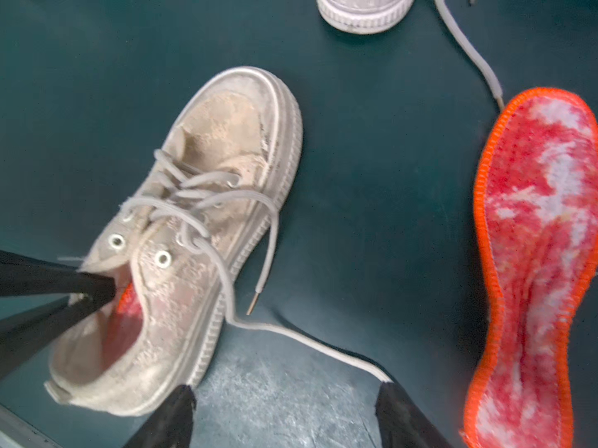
Tap the shoe at (173, 247) on its side nearest the orange-edged red-and-white woven insole at (541, 189). Does it scoot right or left as the camera sees it?
left
If the image is split into two equal columns numbered 0 and 1 from the right, which holds the orange-edged red-and-white woven insole at (541, 189), column 0 or column 1?
column 0
If I flick the shoe at (173, 247) sideways toward whichever left-or-right border of the image is closest, does it go left or right?
left
